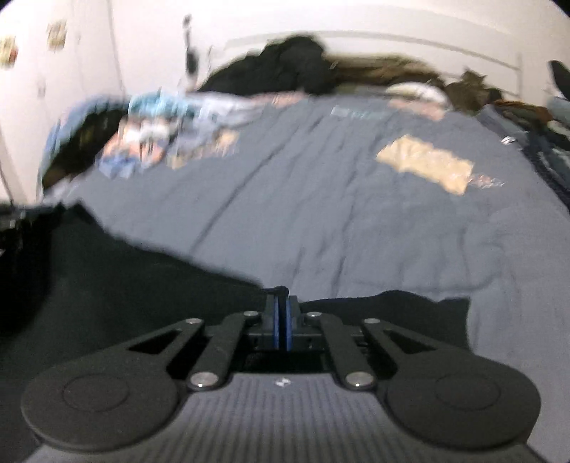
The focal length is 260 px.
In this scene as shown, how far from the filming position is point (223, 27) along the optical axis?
1.223 m

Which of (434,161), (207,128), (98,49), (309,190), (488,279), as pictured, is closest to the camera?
(488,279)

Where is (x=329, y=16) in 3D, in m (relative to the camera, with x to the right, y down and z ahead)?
(0.247, -1.165, 1.007)

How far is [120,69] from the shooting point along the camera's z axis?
159.6 cm

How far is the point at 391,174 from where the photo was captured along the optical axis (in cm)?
40.7

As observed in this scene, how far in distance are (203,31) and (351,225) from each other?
5.771 ft

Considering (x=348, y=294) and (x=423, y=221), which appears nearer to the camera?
(x=348, y=294)

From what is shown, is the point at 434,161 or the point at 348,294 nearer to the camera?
the point at 348,294

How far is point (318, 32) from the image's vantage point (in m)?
1.085

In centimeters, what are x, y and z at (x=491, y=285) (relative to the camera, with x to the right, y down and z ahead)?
(22.0, 4.9, 21.0)

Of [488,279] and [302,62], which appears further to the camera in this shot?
[302,62]

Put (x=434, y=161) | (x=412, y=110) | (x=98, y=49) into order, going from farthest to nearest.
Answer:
(x=98, y=49) > (x=412, y=110) > (x=434, y=161)

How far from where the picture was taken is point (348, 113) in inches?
27.29

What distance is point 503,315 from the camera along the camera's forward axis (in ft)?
0.595

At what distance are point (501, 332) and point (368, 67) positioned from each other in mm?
1085

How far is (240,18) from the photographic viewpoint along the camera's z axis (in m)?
1.153

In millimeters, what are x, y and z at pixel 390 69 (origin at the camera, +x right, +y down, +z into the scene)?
(454, -710, 880)

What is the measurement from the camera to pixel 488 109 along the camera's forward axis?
0.660 metres

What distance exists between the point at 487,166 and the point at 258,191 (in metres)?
0.492

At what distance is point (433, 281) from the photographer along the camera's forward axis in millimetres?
229

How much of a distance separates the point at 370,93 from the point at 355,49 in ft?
1.398

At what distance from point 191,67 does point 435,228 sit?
1848 mm

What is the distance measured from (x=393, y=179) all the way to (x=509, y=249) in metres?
0.215
